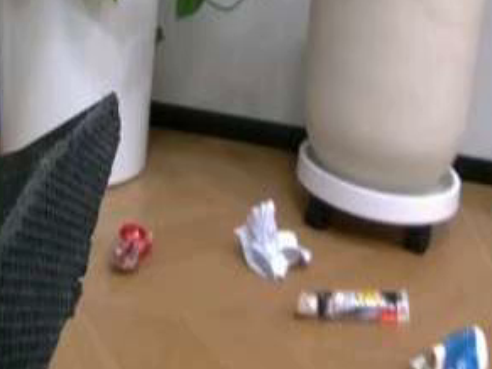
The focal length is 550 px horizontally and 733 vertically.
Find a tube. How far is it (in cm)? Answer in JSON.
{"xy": [352, 307], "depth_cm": 94.7}
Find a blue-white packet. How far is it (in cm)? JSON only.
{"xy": [447, 361], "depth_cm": 81.4}
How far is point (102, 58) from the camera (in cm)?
121.3
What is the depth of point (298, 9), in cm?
165.9
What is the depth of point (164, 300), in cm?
92.9
